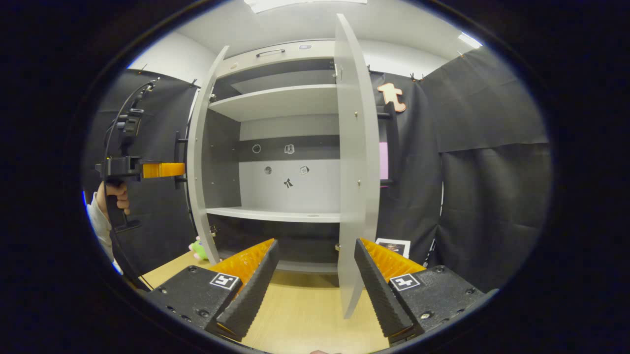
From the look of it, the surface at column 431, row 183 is 86.9 centimeters from the camera.
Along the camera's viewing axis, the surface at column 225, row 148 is 59.1 centimeters out.
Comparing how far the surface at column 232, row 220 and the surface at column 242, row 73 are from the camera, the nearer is the surface at column 242, row 73.
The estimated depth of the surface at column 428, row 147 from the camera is 85.6 centimeters.
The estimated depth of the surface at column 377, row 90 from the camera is 87.7 centimeters.
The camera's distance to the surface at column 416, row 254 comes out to 94.5 centimeters.
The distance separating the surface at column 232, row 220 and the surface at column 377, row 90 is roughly 125.5 centimeters.
